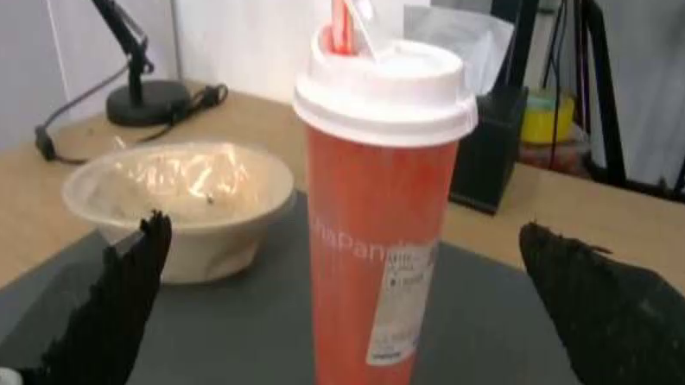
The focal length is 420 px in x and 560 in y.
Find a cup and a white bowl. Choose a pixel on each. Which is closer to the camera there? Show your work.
Cup: at (388, 120), depth: about 17.7 cm
White bowl: at (221, 191), depth: about 45.0 cm
Comparison: 17.7 < 45.0
Closer to the camera: cup
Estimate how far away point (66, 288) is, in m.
0.088
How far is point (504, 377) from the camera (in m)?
0.334
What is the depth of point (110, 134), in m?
0.682
